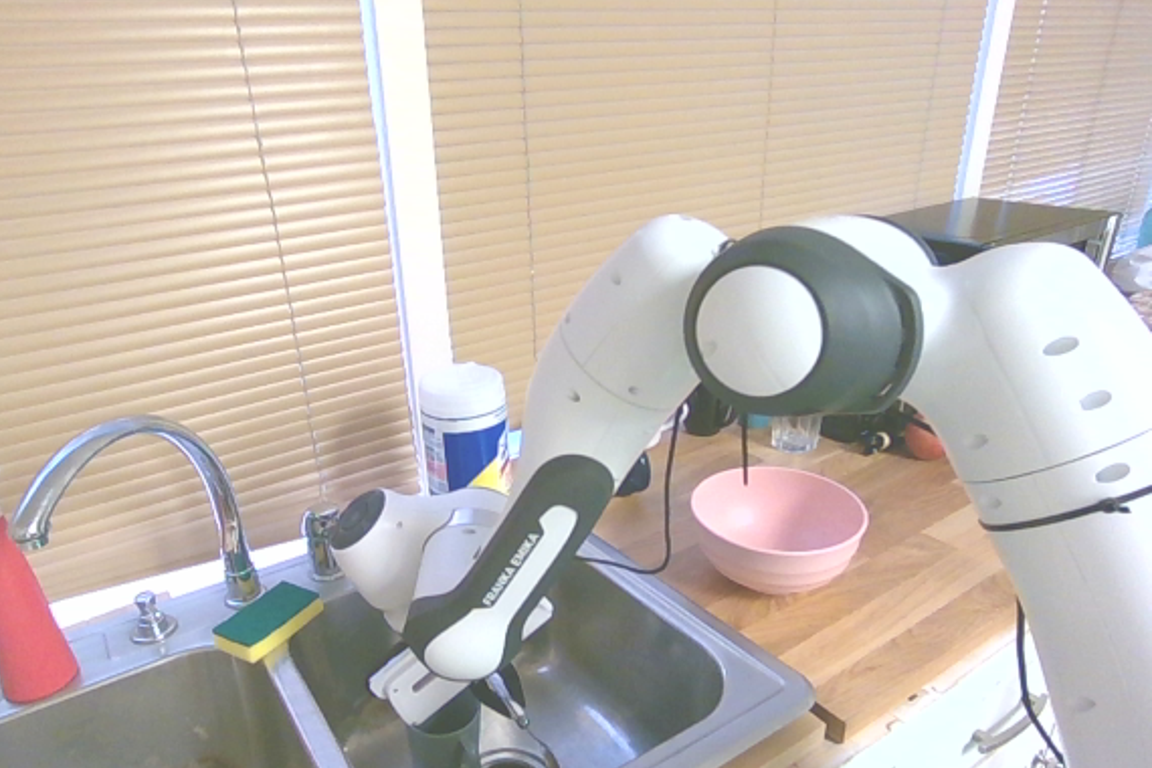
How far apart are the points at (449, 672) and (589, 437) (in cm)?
24.1
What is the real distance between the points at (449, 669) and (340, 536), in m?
0.168
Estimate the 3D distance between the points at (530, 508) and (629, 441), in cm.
8.5
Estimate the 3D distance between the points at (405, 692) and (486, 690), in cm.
10.5
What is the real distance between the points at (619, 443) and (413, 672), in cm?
39.3
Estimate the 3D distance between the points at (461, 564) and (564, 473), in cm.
16.8
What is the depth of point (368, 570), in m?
0.731
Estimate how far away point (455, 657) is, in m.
0.649
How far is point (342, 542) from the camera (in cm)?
73.3
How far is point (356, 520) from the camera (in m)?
0.741
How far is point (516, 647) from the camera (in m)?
0.658
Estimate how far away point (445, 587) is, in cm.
66.4
